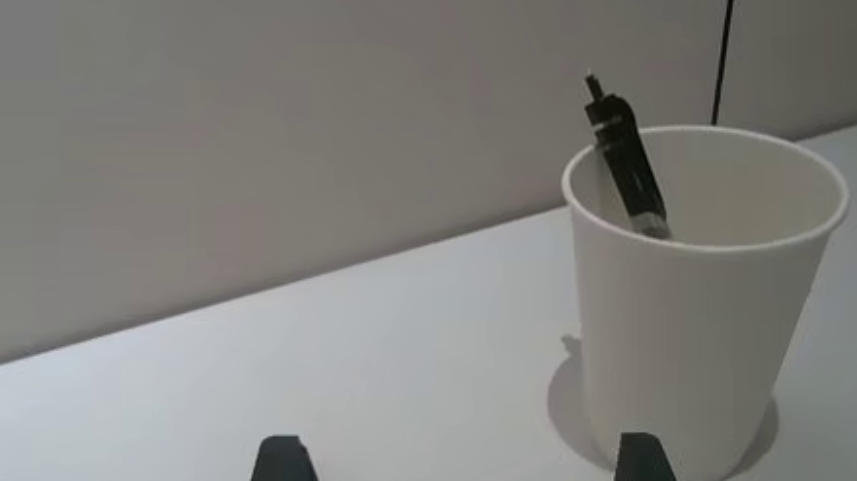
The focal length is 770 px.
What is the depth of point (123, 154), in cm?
36.5
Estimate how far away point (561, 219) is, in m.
0.468
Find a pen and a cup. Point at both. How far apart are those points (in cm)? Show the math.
Pen: pixel (614, 123), depth ≈ 26.9 cm
Cup: pixel (692, 312), depth ≈ 23.3 cm
Difference in the image plane ≈ 6.8 cm
Depth difference = 26.9 − 23.3 = 3.6 cm
Straight-line distance = √(difference in the image plane² + depth difference²) = √(6.8² + 3.6²) = 7.7 cm
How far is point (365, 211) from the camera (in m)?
0.436
